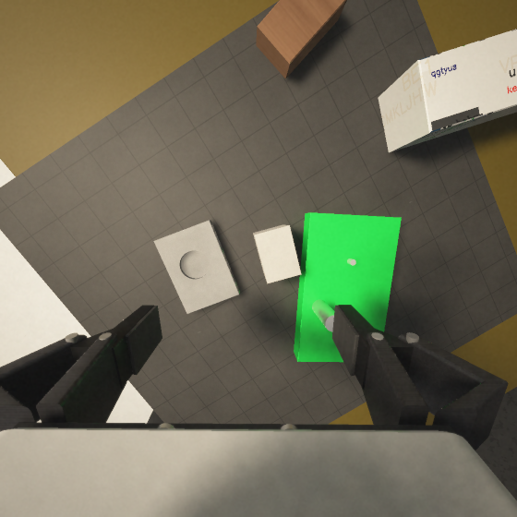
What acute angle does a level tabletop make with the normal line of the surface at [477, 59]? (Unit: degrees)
90

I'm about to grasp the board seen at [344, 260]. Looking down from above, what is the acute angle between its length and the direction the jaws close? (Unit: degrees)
87

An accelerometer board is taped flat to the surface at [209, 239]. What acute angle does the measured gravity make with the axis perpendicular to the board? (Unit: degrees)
0

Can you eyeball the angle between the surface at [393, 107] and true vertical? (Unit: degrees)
0

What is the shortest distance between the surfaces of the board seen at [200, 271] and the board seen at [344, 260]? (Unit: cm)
6

